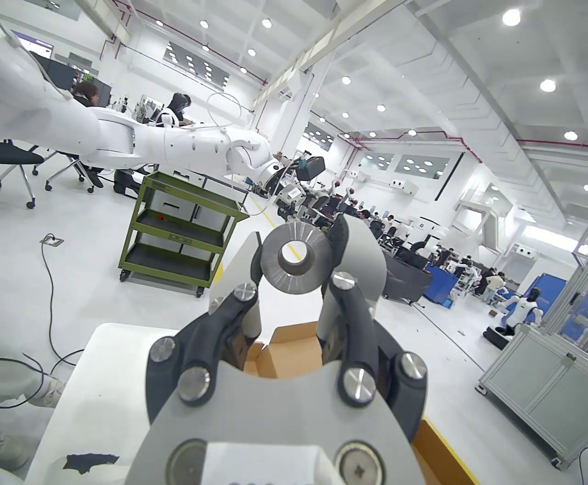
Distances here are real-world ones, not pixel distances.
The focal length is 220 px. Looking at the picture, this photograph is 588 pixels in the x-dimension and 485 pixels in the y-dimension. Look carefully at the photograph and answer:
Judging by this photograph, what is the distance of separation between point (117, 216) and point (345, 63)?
4833mm

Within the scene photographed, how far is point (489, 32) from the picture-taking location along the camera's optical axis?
2.45 meters

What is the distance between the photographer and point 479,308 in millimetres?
4805

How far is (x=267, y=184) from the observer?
517 mm

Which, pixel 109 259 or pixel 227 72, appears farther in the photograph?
pixel 227 72

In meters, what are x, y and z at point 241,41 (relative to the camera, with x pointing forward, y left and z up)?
(5.162, 1.122, 4.703)

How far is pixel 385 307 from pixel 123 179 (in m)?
3.71

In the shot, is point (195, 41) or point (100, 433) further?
point (195, 41)

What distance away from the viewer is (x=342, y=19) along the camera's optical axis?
3.26 metres

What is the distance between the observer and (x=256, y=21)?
422.9 centimetres

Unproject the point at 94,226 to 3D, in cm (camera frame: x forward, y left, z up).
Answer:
(186.6, 169.9, 5.6)

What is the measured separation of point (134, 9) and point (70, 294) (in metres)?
7.47

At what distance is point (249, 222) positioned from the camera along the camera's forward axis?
3682 millimetres

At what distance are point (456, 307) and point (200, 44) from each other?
9.17 m

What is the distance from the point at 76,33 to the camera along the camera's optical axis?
14.447ft

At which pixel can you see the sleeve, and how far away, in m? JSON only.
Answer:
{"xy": [303, 276], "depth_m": 0.114}

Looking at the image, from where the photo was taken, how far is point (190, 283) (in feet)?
5.26

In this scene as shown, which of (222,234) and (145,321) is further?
(222,234)
